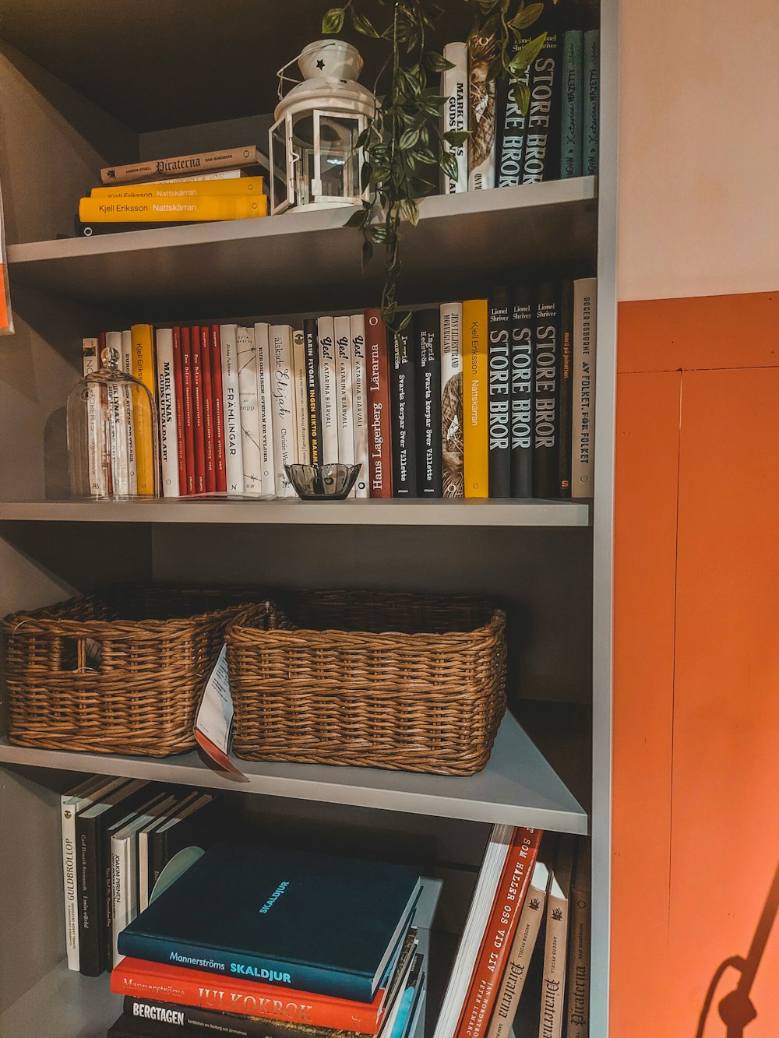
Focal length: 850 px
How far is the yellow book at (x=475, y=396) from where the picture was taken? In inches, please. approx. 34.9 in
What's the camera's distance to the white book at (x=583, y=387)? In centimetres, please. approx. 83.8 cm
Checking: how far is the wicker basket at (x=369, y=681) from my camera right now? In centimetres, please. approx. 81.1 cm
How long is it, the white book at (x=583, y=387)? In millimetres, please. approx. 214 mm
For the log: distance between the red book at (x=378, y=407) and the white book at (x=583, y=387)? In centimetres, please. approx. 22.1 cm
